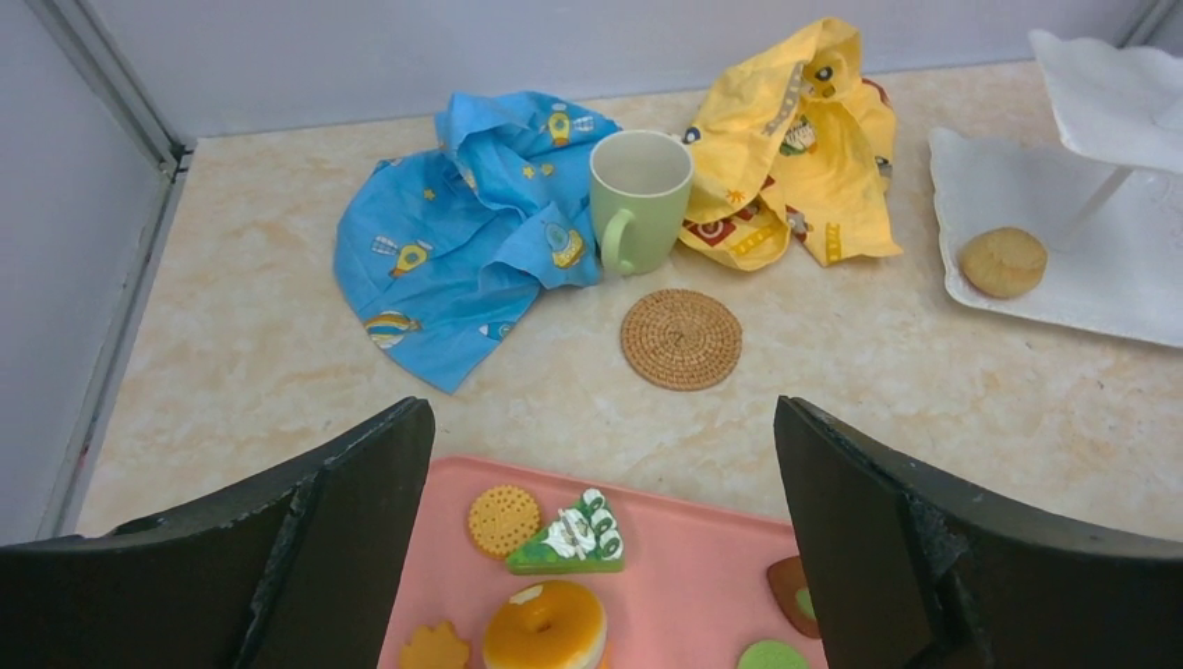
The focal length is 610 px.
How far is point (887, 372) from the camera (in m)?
0.480
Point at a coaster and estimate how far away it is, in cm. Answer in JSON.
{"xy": [680, 328], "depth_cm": 49.5}
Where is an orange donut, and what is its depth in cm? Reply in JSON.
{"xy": [548, 626], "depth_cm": 32.9}
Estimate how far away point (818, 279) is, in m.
0.536
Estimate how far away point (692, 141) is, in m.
0.567
